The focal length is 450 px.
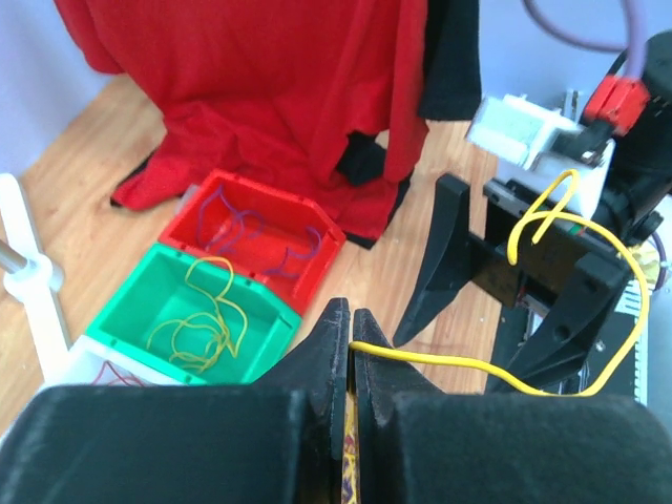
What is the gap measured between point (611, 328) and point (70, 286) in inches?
26.03

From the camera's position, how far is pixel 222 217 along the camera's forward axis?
60.1cm

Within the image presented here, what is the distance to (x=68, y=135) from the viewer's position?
72.3 centimetres

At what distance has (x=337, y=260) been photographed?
58.3 centimetres

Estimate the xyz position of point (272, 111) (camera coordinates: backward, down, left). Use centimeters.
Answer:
(-63.8, -19.5, 8.8)

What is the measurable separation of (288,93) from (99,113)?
1.179 ft

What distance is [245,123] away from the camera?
0.640m

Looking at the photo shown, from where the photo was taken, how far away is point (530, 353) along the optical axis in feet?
0.809

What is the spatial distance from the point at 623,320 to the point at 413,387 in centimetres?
55.2

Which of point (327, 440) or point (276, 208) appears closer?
point (327, 440)

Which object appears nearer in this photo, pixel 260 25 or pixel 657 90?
pixel 657 90

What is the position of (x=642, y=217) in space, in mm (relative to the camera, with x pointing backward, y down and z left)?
(-286, -22, -200)

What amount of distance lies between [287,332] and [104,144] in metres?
0.450

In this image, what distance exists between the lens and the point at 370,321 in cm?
12.4

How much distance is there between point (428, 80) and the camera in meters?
0.427

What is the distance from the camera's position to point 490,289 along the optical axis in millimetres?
316

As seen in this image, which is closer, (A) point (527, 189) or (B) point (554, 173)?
(B) point (554, 173)
